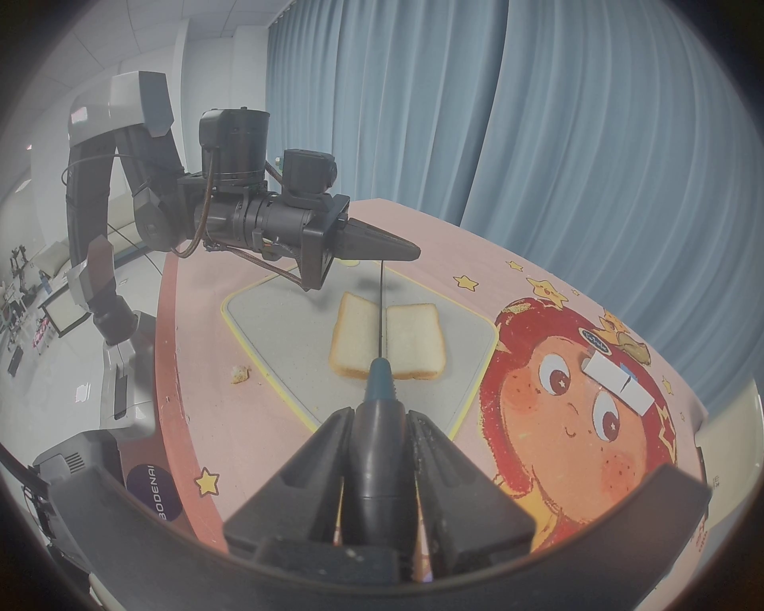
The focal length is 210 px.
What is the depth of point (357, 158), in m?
1.243
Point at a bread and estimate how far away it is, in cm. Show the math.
Position in the image: (410, 338)
Endpoints: (386, 341), (444, 341)
Size in pixels = 444 - 386 = 58 px
Physical size ≈ 5.2 cm
Distance = focal length * physical size / size in pixels = 210 * 5.2 / 58 = 18.8 cm
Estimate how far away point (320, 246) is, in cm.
13.0
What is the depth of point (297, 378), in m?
0.149
